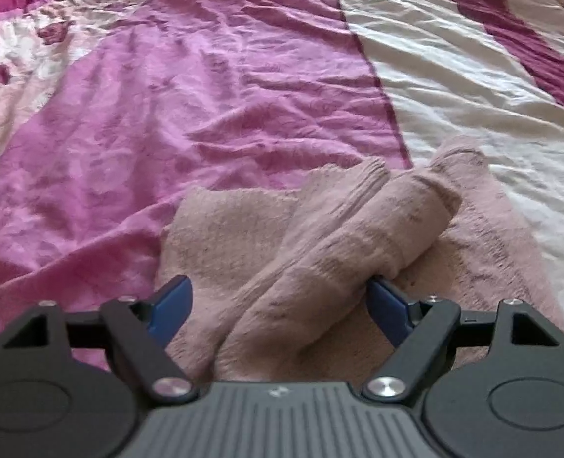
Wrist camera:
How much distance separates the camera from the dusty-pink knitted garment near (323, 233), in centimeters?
Close to 16.9 centimeters.
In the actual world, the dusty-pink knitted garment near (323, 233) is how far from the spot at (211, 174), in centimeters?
Close to 15.6 centimeters.
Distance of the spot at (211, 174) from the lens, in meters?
The spot at (211, 174) sits about 0.297 meters away.
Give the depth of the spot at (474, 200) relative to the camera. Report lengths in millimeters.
Somewhere near 211 millimeters.
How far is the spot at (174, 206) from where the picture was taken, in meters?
I'd say 0.261 meters.
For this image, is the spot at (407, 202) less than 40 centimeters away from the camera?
Yes
